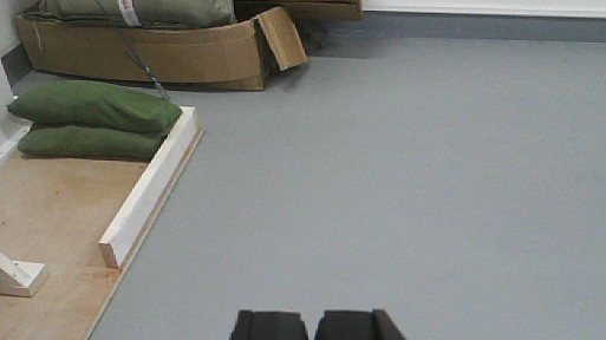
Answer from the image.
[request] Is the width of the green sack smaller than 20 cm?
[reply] yes
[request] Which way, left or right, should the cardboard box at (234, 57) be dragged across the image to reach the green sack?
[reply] left
